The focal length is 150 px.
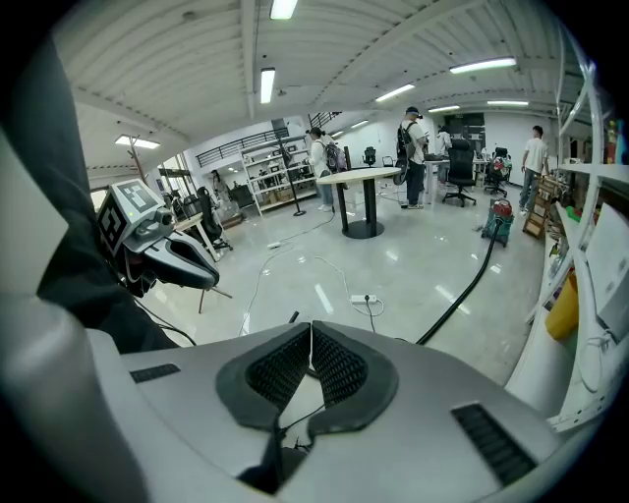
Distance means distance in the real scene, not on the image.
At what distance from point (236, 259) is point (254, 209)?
2856 millimetres

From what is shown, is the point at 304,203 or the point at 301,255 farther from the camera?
the point at 304,203

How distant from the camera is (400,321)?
2.678 ft

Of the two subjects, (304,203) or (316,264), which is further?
(304,203)

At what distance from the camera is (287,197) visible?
4.122 metres

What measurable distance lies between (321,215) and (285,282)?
5.819 ft

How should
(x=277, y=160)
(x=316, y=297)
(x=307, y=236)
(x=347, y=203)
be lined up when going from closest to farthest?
(x=316, y=297), (x=307, y=236), (x=347, y=203), (x=277, y=160)

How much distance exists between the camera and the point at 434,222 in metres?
1.702

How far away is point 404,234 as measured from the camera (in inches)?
64.93

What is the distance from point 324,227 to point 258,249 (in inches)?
42.45

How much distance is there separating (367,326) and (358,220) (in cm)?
173.5

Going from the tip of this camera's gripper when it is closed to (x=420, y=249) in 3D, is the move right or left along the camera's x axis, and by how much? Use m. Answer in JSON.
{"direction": "right", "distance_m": 1.157}

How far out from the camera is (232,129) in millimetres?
3484

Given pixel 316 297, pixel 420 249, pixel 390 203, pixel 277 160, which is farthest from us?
pixel 277 160

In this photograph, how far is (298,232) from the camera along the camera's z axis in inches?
94.10

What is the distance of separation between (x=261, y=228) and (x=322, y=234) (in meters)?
1.512

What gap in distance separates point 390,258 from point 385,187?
3453 mm

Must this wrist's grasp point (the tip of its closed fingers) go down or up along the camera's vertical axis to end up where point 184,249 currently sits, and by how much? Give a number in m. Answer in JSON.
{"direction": "up", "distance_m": 0.053}

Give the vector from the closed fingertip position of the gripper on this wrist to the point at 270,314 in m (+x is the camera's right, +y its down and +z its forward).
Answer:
(-0.307, 0.474, 1.009)

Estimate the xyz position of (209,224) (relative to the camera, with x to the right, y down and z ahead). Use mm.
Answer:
(-1596, -394, 2099)

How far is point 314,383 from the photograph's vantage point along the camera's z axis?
63.7 cm

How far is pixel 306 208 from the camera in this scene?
3.534 m

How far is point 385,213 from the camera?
7.460 feet

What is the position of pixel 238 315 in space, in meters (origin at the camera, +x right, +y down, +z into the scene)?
(-0.627, 0.585, 1.168)

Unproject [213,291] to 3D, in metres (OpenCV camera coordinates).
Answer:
(-1.130, 0.496, 1.539)

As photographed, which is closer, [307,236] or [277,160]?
[307,236]

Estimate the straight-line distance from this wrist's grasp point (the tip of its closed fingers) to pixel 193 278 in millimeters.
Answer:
163
